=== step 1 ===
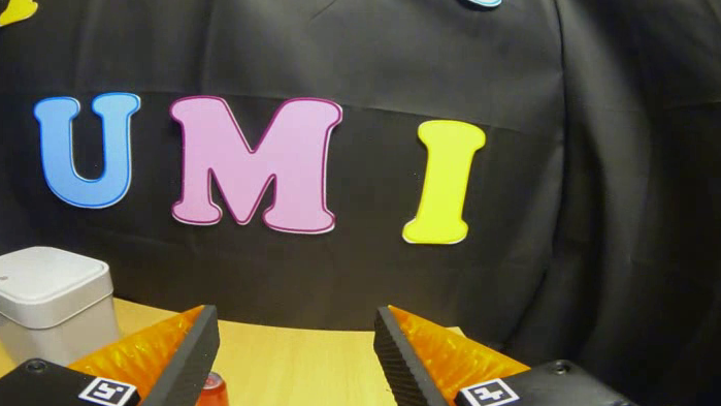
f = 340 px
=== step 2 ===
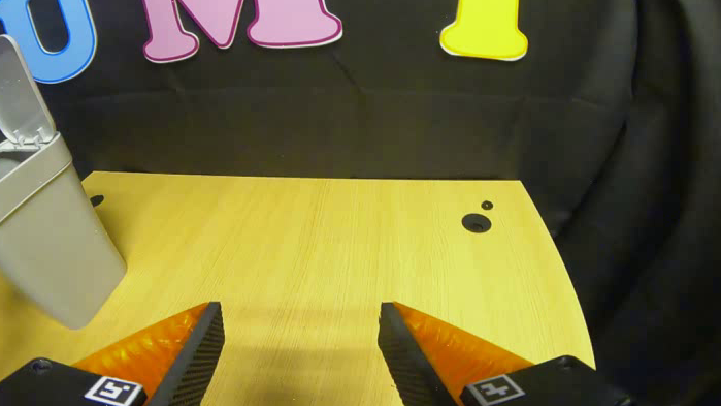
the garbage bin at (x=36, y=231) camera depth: 10 in.
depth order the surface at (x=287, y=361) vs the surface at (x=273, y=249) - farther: The surface at (x=273, y=249).
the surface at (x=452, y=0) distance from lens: 16 in.
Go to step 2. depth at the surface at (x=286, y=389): 13 in.
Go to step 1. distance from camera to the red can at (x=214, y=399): 16 in.
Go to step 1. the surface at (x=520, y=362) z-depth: 31 in.
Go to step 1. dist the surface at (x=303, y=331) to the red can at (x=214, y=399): 16 in.
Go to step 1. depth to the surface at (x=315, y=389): 22 in.
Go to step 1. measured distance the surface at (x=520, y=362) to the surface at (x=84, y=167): 52 in.
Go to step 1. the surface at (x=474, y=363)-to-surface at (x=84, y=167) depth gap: 18 in.
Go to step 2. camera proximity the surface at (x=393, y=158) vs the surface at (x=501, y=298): The surface at (x=501, y=298).
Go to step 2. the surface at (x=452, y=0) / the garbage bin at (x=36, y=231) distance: 28 in.
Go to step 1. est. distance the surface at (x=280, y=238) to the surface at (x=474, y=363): 25 in.
